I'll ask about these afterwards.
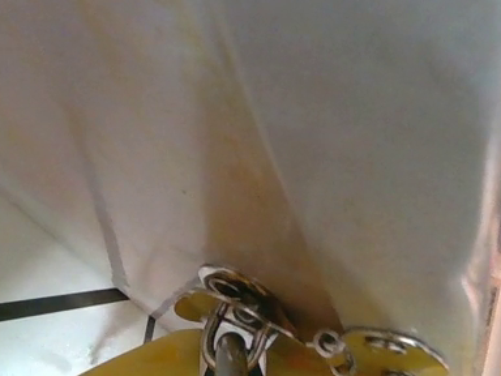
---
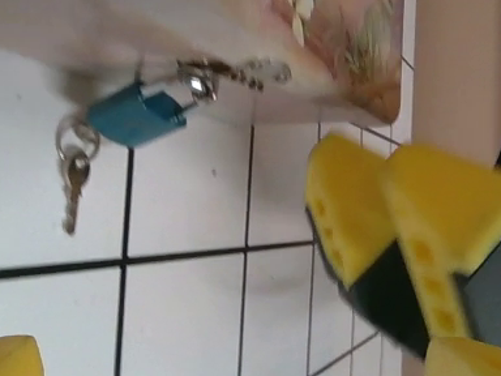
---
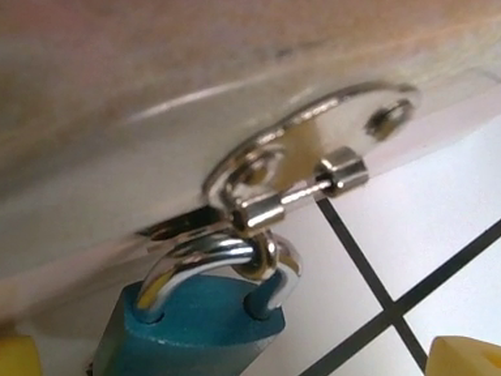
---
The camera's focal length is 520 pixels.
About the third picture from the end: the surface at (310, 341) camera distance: 3.3 inches
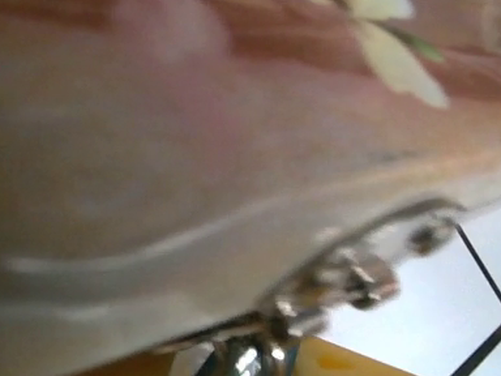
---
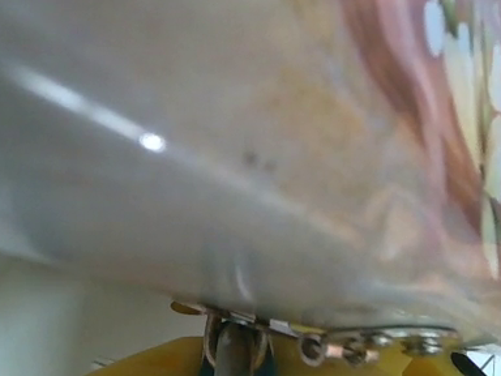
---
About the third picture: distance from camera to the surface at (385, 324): 5.1 inches
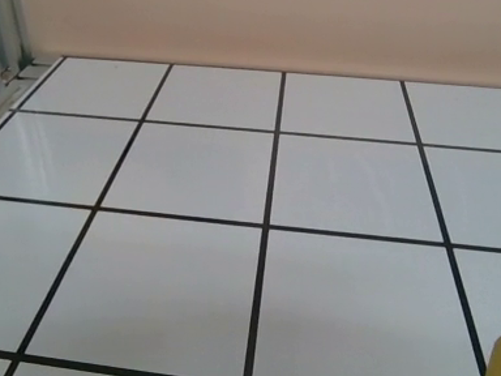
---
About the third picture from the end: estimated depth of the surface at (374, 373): 3.0 inches
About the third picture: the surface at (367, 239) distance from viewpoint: 5.4 inches
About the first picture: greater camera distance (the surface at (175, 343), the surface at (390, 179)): the surface at (175, 343)
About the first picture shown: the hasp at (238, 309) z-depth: 3.1 inches
